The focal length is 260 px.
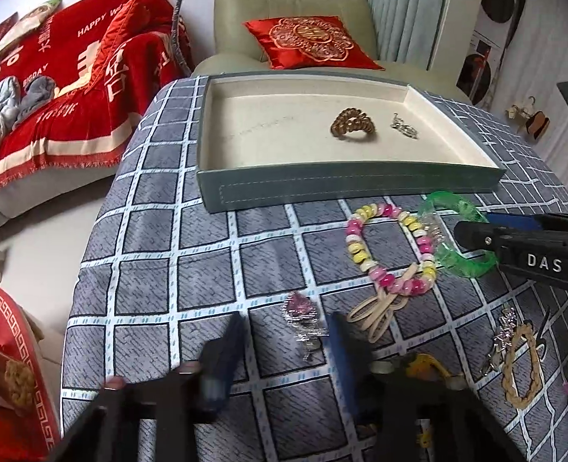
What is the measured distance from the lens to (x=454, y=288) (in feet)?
0.456

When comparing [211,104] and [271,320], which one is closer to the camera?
[271,320]

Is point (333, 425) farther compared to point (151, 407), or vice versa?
point (333, 425)

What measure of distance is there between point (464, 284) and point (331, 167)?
12.0cm

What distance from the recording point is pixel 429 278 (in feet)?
0.446

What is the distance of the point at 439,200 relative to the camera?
0.616ft

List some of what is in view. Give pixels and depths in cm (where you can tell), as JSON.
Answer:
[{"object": "beige bow tie", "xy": [379, 310]}, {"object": "braided tan bracelet", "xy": [521, 368]}, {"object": "bangle", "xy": [450, 209]}, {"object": "red cushion", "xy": [312, 43], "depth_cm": 71.8}, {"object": "silver chain", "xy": [504, 330]}, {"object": "pink glittery hair clip", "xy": [302, 322], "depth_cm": 12.4}]

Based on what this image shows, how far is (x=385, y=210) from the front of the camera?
17.4 cm

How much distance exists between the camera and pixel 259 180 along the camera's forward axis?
153 millimetres

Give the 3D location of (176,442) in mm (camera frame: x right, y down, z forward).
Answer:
(-26, 49, 41)

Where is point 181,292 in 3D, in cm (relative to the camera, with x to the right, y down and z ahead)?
(-5.8, 3.3, 13.3)

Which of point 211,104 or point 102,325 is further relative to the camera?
point 211,104

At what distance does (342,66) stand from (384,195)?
769mm

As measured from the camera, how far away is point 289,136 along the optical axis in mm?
227

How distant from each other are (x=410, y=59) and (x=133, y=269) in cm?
137.1

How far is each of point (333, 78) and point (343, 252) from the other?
264 millimetres

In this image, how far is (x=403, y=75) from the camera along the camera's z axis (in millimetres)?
756

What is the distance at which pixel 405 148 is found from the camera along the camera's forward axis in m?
0.235
